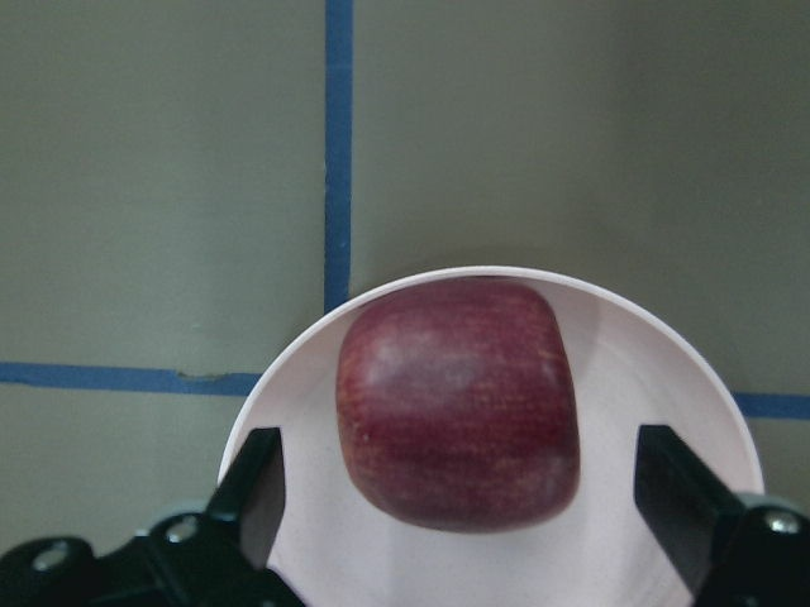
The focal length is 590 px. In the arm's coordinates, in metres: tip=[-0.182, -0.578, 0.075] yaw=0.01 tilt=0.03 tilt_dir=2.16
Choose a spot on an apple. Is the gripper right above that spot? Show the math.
Apple: at (453, 395)
Going straight down, the gripper lands at: (457, 444)
Offset right in the image ≈ -0.001 m
Offset up in the image ≈ 0.017 m
Image right, in the arm's axes = (cos(yaw), sin(yaw)) = (cos(0.01), sin(0.01)) = (1.000, 0.010)
Image up, in the arm's axes = (-sin(yaw), cos(yaw)) = (-0.010, 1.000)
Move = offset right × image right + offset up × image up = -0.001 × (1.000, 0.010) + 0.017 × (-0.010, 1.000) = (-0.001, 0.017) m
Target = tip + move = (-0.182, -0.578) + (-0.001, 0.017) = (-0.183, -0.561) m
Distance to move = √((-0.001)² + 0.017²) = 0.017 m
Lined up (within 0.02 m)? 0.017 < 0.02, so yes
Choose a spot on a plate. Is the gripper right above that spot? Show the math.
Plate: at (344, 555)
Going straight down, the gripper lands at: (457, 444)
Offset right in the image ≈ -0.044 m
Offset up in the image ≈ -0.077 m
Image right, in the arm's axes = (cos(yaw), sin(yaw)) = (cos(0.01), sin(0.01)) = (1.000, 0.010)
Image up, in the arm's axes = (-sin(yaw), cos(yaw)) = (-0.010, 1.000)
Move = offset right × image right + offset up × image up = -0.044 × (1.000, 0.010) + (-0.077) × (-0.010, 1.000) = (-0.043, -0.077) m
Target = tip + move = (-0.182, -0.578) + (-0.043, -0.077) = (-0.225, -0.655) m
Distance to move = √((-0.043)² + (-0.077)²) = 0.088 m
Lined up (within 0.02 m)? 0.088 ≥ 0.02, so no
